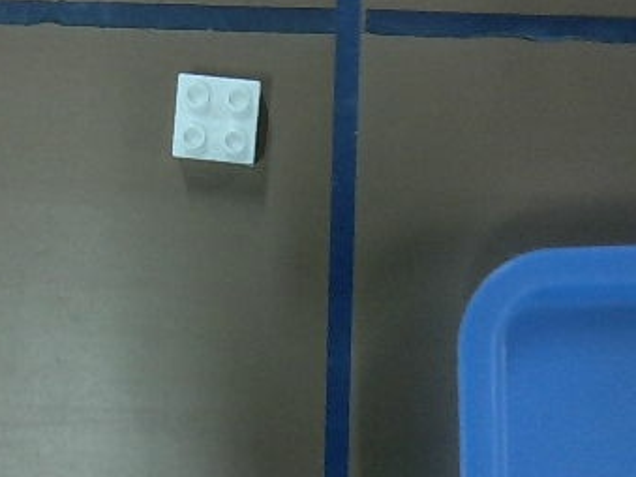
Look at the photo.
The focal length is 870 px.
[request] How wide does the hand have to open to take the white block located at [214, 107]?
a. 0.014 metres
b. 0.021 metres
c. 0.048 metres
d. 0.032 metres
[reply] d
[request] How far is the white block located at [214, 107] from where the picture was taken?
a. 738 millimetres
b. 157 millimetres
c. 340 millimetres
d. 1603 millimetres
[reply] c
